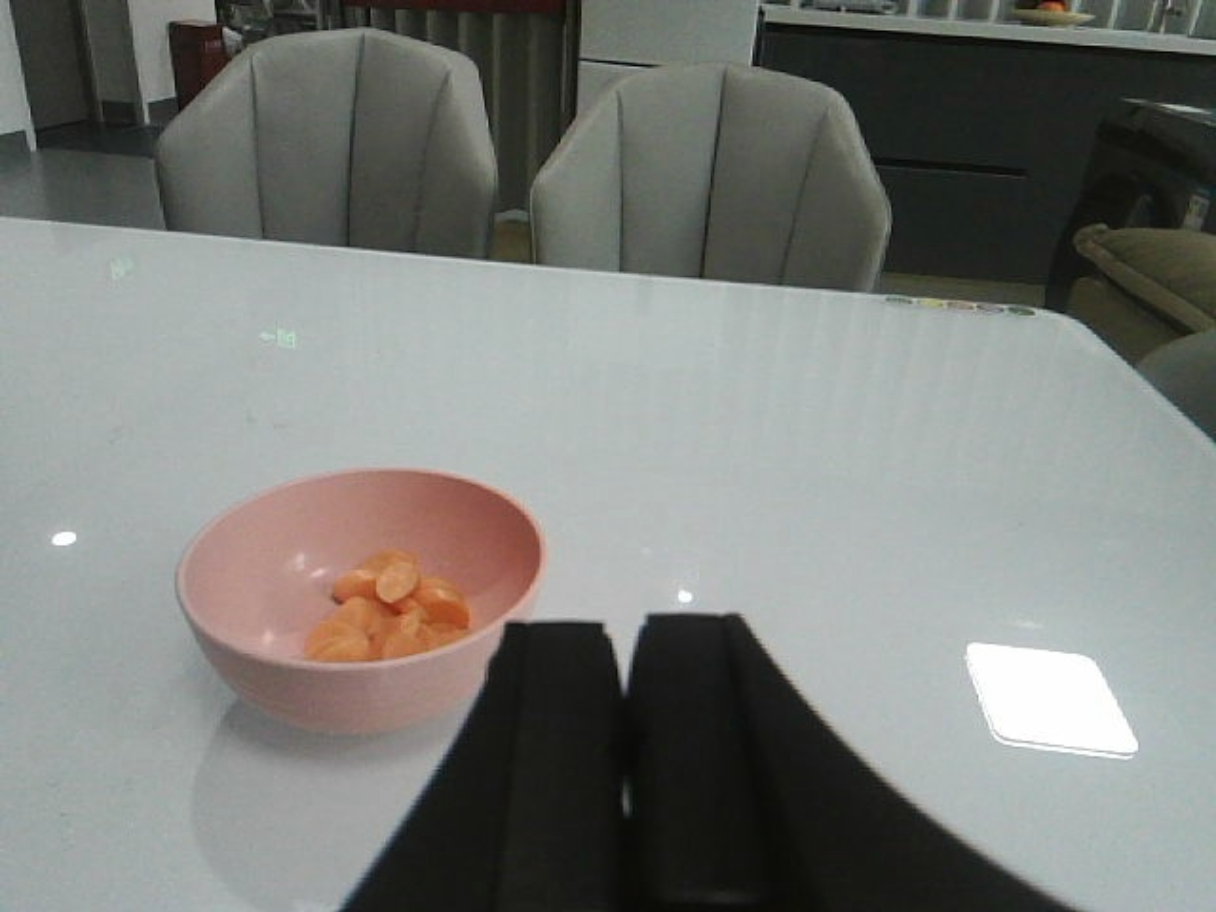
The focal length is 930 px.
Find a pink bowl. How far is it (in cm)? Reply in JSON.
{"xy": [259, 570], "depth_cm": 39.0}
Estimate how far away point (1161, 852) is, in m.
0.332
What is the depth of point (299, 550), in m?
0.402
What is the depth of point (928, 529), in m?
0.521
